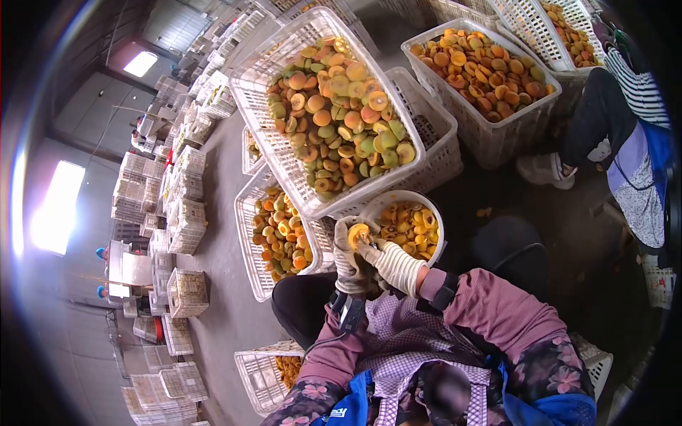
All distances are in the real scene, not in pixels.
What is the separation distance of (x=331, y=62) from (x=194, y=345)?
109.30 inches

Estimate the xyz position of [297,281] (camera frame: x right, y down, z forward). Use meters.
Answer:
(-0.122, 0.147, 0.483)

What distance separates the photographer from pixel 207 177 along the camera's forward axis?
6.339ft

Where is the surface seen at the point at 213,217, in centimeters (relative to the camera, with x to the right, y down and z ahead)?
(-120.7, -0.5, 165.3)

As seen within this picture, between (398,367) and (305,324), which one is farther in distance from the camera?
(305,324)

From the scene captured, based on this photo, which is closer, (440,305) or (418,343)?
(440,305)

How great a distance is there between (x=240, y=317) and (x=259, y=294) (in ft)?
2.186

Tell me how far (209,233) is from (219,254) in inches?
14.32

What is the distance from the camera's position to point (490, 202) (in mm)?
831

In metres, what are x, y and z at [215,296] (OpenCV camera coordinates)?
(-1.060, 0.612, 1.389)

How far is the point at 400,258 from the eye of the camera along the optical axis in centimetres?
33.5

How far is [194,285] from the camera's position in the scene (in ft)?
4.731

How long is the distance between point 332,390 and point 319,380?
0.033 metres

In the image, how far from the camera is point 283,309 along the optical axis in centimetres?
44.9

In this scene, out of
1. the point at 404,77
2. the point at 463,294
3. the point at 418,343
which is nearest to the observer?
the point at 463,294

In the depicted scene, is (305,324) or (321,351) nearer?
(321,351)

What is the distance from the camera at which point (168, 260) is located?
2.267 metres

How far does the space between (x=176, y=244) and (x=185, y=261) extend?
0.432m

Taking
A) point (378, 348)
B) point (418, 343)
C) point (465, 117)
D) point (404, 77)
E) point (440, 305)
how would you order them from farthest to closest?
point (404, 77) > point (465, 117) > point (378, 348) > point (418, 343) > point (440, 305)

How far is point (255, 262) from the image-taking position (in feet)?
2.772

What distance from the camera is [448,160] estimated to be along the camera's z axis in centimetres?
61.8

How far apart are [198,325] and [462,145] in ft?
8.246

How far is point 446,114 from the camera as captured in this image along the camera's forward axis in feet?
1.665
